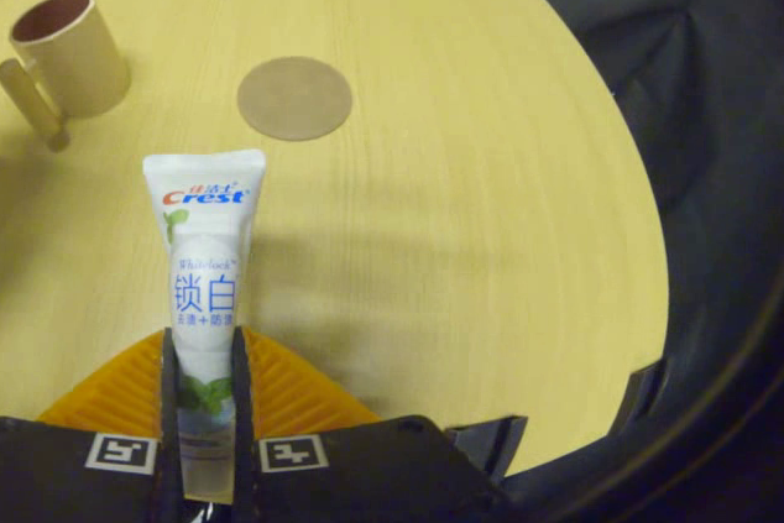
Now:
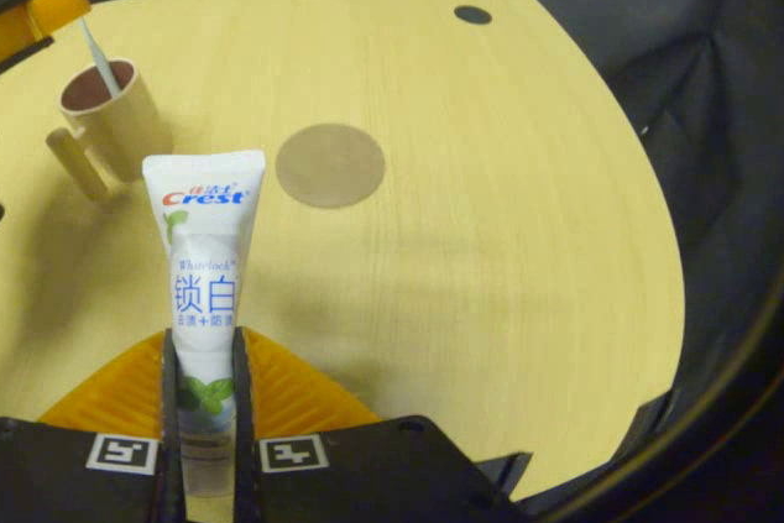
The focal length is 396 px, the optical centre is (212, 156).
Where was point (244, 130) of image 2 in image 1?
[205, 62]
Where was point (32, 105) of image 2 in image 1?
out of view
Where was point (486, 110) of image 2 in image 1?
[456, 53]
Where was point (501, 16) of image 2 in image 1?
out of view
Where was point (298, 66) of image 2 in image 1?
[261, 5]
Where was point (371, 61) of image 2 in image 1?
[337, 2]
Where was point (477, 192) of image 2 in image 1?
[450, 130]
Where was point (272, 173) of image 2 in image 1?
[234, 107]
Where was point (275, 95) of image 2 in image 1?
[236, 32]
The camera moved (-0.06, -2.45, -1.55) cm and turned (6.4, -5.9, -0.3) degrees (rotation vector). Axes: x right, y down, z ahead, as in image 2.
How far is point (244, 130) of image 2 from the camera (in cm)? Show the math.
Same point in image 1: (205, 62)
Lens distortion: too large to triangulate
Estimated depth ≈ 35.7 cm
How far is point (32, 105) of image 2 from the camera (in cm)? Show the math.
Same point in image 1: out of view, so can't triangulate
Estimated depth ≈ 48.4 cm
